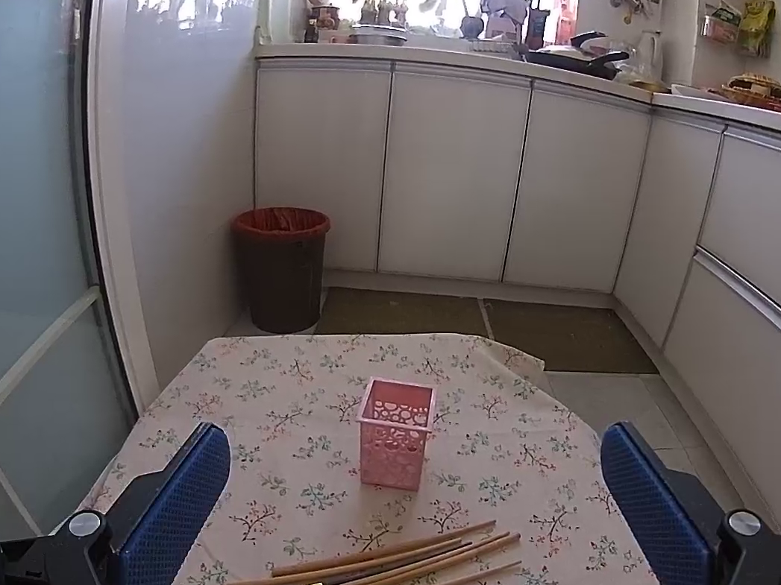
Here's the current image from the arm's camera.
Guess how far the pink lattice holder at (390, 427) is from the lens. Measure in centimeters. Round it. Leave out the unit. 44
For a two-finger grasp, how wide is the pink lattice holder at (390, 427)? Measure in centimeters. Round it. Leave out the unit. 7
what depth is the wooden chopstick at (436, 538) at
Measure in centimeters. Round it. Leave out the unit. 42
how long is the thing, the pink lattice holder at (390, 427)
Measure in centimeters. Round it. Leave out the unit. 12
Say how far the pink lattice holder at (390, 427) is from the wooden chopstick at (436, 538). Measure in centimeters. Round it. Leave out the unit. 13
